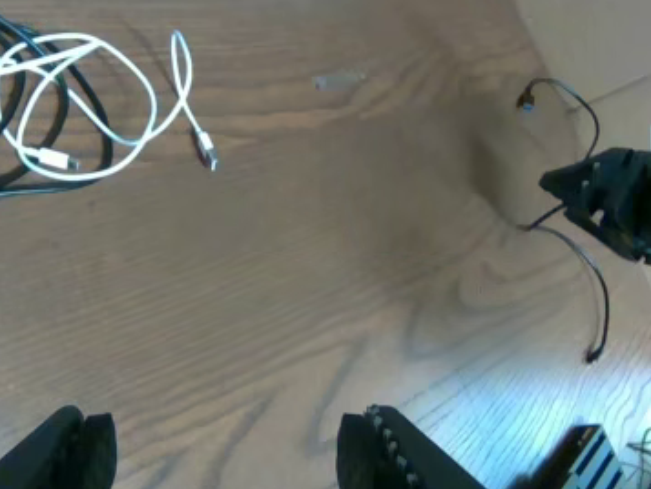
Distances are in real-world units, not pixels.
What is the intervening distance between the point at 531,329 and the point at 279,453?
380 mm

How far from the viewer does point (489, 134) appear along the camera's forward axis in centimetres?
76.1

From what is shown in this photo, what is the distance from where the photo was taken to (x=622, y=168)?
1.827 feet

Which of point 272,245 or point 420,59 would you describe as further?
point 420,59

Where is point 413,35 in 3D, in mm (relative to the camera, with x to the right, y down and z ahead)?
(99, -243, 708)

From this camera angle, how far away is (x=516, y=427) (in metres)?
0.61

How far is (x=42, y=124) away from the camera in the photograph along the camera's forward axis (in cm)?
34.9

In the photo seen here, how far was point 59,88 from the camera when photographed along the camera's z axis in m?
0.36

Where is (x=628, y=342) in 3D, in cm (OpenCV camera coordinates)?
(38.9, 12.7, 84.8)

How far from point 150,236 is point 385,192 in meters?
0.26

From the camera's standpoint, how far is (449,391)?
555 mm

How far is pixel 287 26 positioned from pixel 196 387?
34.6cm

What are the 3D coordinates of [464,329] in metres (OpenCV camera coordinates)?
(0.130, 0.081, 0.600)

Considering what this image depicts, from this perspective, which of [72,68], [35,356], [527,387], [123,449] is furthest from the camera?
[527,387]

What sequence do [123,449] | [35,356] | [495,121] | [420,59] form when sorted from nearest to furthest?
[35,356], [123,449], [420,59], [495,121]

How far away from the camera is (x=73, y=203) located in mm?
350

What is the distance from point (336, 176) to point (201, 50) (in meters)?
0.16

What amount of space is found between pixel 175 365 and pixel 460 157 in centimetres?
44.2

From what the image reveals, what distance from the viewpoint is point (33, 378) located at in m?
0.30

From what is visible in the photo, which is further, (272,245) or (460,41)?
(460,41)

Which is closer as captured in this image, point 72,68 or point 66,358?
point 66,358

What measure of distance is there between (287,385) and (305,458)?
5.1 cm

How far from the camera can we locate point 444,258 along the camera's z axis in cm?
61.2
